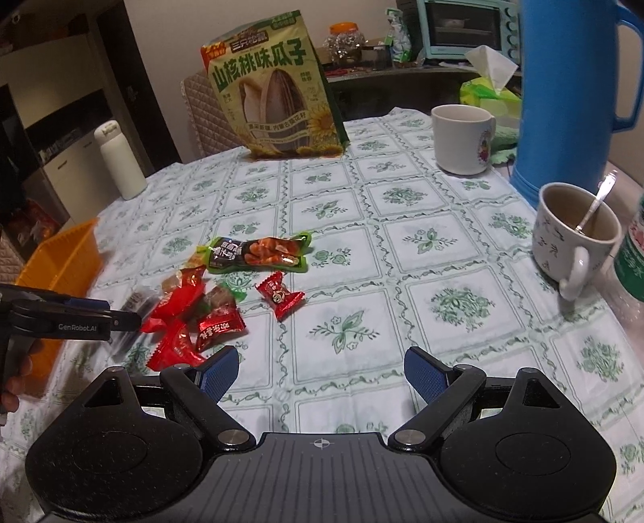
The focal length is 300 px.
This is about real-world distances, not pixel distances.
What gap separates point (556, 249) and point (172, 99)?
5.022ft

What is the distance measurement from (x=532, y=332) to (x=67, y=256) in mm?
660

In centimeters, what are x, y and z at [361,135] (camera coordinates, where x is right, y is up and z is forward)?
(7.4, 26.5, 51.2)

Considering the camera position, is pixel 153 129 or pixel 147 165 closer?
pixel 153 129

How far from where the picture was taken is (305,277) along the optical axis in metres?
0.28

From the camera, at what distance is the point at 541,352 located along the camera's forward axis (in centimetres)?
17.8

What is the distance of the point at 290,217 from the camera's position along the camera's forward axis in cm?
35.9

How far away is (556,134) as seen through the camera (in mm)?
220

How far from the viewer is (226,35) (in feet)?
1.09

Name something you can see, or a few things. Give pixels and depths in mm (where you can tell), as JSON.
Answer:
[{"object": "red candies", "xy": [279, 295], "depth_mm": 252}, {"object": "spoon", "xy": [596, 203]}, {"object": "water bottle", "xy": [634, 261]}, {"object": "white mug", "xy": [463, 138], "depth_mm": 316}, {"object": "big sunflower-seed bag", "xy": [277, 100], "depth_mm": 404}]

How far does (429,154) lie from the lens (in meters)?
0.42

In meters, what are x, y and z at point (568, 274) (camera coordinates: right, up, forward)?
(0.205, 0.003, 0.188)

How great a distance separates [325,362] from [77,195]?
102.06 inches

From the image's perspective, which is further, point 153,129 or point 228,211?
point 153,129

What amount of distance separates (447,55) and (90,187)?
8.739 ft

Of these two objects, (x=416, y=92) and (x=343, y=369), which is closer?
(x=343, y=369)

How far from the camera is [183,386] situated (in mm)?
77

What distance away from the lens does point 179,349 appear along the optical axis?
211mm
